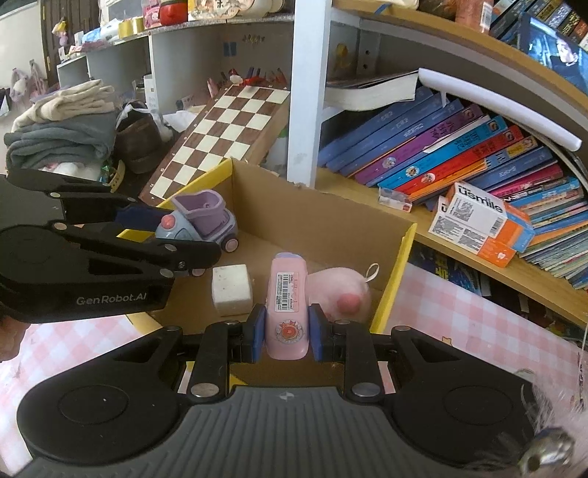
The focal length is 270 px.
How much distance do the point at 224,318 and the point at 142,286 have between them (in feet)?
0.677

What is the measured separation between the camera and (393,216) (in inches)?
10.36

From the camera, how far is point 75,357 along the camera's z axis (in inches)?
9.38

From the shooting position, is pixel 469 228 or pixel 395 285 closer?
pixel 395 285

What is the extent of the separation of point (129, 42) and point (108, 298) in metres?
1.002

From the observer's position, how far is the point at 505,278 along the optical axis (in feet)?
1.028

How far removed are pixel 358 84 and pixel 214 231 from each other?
0.279 metres

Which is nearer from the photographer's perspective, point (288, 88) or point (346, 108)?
point (346, 108)

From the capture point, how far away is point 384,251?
0.291 metres

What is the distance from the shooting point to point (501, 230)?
0.293 m

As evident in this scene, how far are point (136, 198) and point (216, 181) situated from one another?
0.176 meters

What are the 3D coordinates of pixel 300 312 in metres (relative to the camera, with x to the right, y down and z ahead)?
(0.008, 0.034, 0.137)

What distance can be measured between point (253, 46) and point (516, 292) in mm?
844

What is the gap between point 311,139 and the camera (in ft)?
1.134

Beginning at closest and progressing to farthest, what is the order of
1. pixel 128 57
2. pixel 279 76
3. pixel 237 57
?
pixel 279 76, pixel 237 57, pixel 128 57

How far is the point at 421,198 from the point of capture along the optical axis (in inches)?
15.32

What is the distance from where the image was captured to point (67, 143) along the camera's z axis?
0.311m

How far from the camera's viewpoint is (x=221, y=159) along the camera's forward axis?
376 mm

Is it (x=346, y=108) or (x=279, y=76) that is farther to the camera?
(x=279, y=76)

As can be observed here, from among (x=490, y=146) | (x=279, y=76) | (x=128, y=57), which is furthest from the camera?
(x=128, y=57)

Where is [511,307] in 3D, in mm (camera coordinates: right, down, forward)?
(447, 124, 394)

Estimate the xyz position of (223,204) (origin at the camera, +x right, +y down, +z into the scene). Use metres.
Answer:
(-0.042, -0.028, 0.183)
